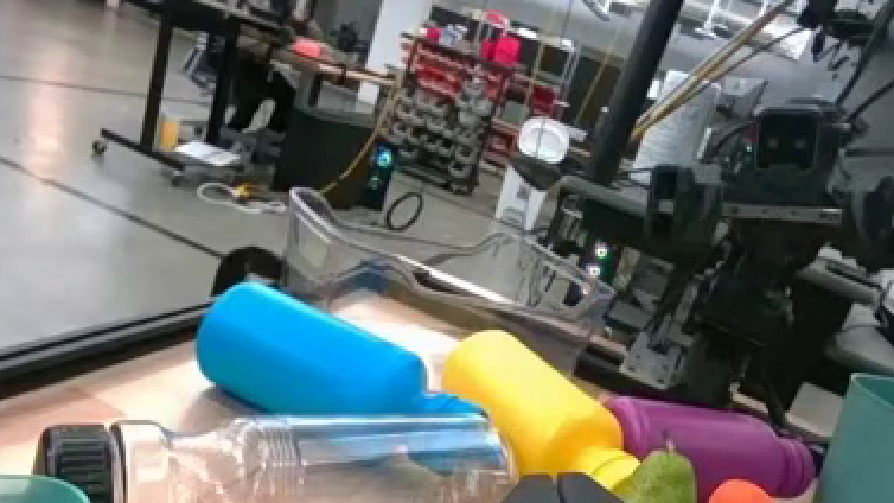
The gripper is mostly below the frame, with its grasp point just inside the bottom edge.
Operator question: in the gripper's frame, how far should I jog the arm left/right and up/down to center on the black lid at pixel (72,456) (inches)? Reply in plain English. In the end effector's frame, pointing the fingers straight at the black lid at pixel (72,456) calls for a shift of 7 in left and 3 in down.
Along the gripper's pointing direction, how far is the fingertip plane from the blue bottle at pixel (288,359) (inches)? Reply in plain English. The blue bottle at pixel (288,359) lies ahead of the gripper tips, along the gripper axis, by 14 in.
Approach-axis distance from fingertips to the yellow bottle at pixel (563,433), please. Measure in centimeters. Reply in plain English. Measured along the approach axis, the fingertips are short of the yellow bottle at pixel (563,433) by 33 cm.
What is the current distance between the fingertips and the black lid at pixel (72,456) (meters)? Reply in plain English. The gap between the jaw tips and the black lid at pixel (72,456) is about 0.24 m.
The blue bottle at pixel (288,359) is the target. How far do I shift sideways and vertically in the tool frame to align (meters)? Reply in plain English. The sideways and vertical offset from the gripper's axis to the blue bottle at pixel (288,359) is 0.14 m left and 0.10 m down.
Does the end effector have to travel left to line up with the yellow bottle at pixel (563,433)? no
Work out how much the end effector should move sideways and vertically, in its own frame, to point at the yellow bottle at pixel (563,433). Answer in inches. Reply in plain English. The in-plane displacement from the gripper axis to the yellow bottle at pixel (563,433) amounts to 1 in right and 6 in down.
